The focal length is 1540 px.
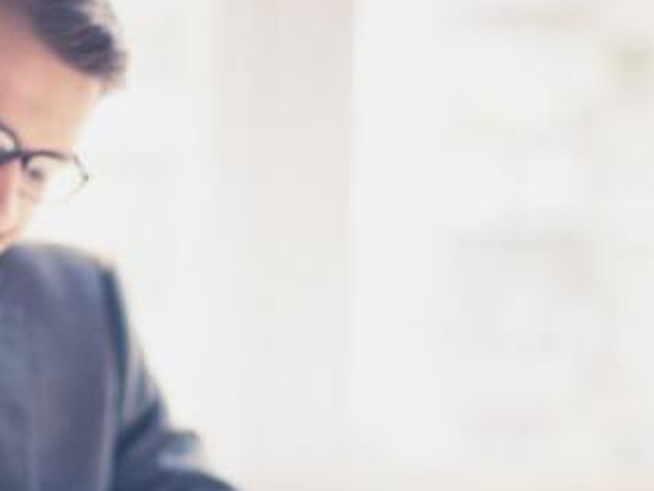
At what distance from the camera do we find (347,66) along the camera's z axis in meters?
2.66

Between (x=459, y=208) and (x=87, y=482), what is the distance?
1021 mm

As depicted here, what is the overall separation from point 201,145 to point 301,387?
0.45 meters

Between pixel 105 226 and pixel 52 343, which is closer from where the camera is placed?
pixel 52 343

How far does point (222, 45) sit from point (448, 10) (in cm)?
39

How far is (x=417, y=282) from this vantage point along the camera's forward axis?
8.67 feet

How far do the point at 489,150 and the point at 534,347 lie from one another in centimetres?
34

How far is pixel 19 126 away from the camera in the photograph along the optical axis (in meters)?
1.78

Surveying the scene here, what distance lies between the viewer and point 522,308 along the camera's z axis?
2.62m

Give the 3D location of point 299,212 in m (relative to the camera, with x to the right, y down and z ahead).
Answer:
(-0.05, -0.06, 2.64)

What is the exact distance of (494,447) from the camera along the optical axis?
2.67 metres

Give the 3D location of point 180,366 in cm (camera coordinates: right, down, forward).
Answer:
(-25, 21, 265)

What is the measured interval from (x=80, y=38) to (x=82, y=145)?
0.46 feet

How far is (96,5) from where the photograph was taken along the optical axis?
1.85 meters

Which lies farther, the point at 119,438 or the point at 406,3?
the point at 406,3

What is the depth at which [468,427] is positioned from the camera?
2.66 metres

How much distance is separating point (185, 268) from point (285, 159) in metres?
0.25

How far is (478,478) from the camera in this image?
265 centimetres

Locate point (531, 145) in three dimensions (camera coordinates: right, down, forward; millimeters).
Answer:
(336, -164, 2634)

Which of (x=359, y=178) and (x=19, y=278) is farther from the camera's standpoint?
(x=359, y=178)

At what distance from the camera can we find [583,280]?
103 inches
